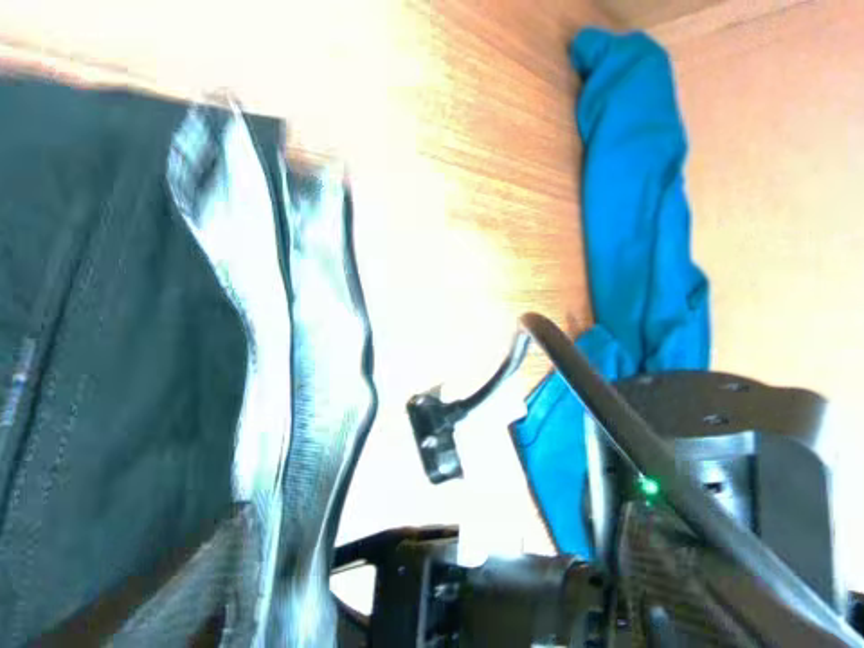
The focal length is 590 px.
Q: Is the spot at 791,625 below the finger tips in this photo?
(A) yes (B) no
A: A
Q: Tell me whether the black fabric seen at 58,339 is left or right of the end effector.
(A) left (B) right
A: A
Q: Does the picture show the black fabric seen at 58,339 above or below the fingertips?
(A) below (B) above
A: B
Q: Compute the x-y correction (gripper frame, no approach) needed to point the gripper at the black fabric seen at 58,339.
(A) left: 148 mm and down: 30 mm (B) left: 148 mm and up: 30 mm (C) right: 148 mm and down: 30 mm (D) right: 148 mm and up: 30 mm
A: A
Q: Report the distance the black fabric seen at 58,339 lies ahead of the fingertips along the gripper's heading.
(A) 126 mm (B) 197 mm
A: A
